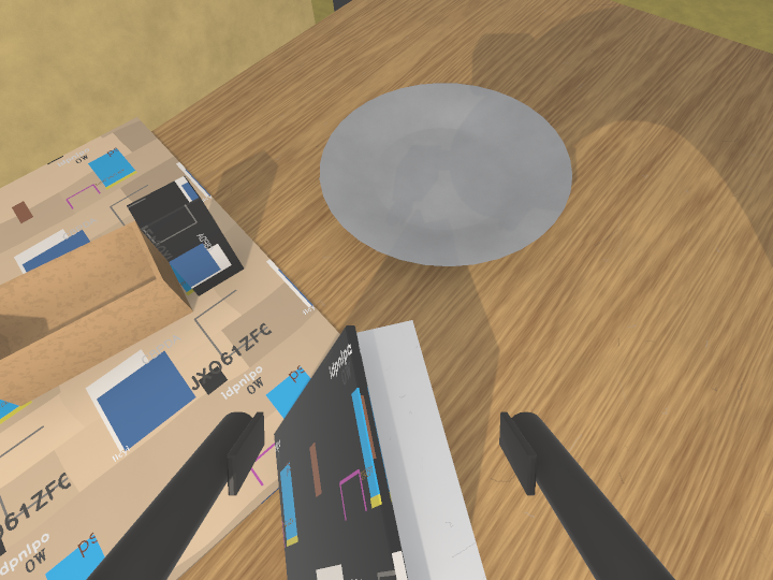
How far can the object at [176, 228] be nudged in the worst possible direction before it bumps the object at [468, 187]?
approx. 0.08 meters
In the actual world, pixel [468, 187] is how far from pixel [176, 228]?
approx. 0.24 meters
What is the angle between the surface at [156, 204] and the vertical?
approx. 90°
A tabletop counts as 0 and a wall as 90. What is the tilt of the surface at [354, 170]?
approx. 20°
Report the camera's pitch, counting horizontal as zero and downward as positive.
approx. 60°
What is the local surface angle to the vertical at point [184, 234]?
approx. 0°
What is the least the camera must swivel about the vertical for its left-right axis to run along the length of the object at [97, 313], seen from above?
approx. 34°
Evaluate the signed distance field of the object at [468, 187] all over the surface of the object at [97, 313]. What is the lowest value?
approx. 0.13 meters
